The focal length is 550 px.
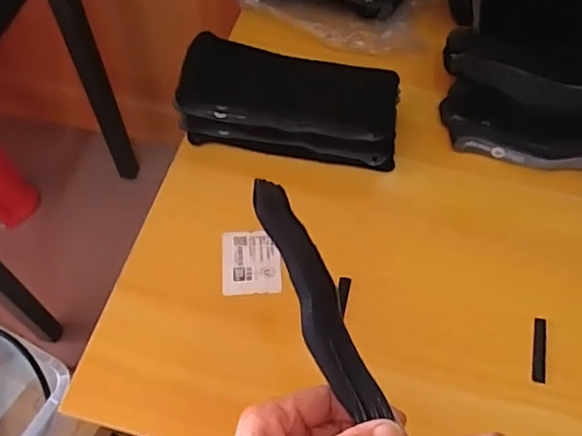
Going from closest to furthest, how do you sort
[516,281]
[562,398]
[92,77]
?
[562,398] → [516,281] → [92,77]

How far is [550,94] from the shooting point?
51.6 centimetres

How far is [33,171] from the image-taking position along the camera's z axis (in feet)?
3.71

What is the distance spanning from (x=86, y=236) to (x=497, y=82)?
2.637 ft

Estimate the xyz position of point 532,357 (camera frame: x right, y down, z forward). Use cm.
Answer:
(19.2, 11.1, 43.4)

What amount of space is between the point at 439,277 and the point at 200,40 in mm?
313

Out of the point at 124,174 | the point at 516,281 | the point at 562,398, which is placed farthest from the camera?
the point at 124,174

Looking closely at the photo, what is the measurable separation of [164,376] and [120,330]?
0.163 ft

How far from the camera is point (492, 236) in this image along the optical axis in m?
0.50

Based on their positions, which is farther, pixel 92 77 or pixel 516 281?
pixel 92 77

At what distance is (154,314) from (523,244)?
327mm

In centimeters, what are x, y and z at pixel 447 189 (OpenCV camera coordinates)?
(15.1, -2.8, 53.0)

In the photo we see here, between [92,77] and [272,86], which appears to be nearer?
[272,86]

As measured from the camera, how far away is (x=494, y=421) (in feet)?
1.34

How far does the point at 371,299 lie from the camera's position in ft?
1.52

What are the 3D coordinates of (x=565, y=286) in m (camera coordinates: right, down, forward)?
(0.234, 0.058, 0.467)

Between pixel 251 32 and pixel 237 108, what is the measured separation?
129mm

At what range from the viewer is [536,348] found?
43.9cm

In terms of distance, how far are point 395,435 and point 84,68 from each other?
2.498ft

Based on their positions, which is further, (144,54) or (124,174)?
(124,174)

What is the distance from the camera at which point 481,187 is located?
1.734 ft

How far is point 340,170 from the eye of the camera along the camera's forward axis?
1.753 feet

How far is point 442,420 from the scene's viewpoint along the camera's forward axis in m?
0.41
